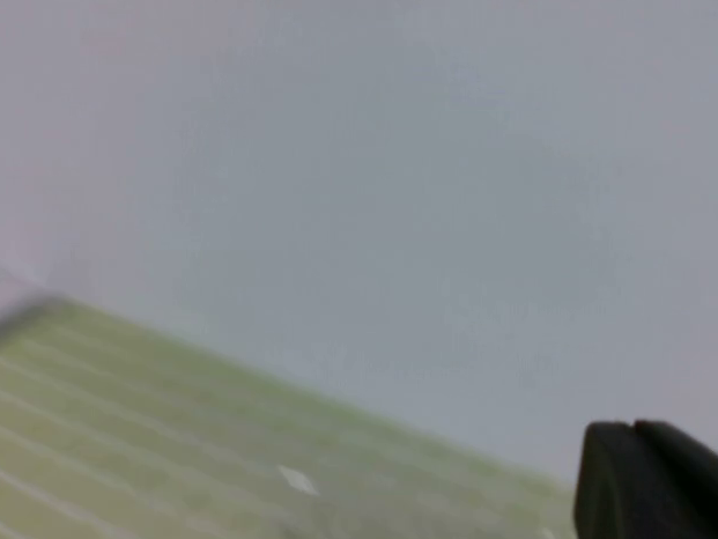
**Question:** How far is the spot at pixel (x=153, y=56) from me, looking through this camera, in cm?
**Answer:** From the lens, the spot at pixel (x=153, y=56) is about 59.0 cm away.

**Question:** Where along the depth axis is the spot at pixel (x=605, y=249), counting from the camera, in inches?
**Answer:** Along the camera's viewing axis, the spot at pixel (x=605, y=249) is 20.4 in out.

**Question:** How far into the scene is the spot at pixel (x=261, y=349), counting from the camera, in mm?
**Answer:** The spot at pixel (x=261, y=349) sits 701 mm from the camera.

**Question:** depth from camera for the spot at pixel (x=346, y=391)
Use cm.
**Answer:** The distance from the camera to the spot at pixel (x=346, y=391) is 68.4 cm.

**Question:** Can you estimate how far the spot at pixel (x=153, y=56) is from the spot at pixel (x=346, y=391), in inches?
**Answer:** Between the spot at pixel (x=346, y=391) and the spot at pixel (x=153, y=56), the distance is 13.8 in.

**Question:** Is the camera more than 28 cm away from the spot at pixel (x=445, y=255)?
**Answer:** Yes

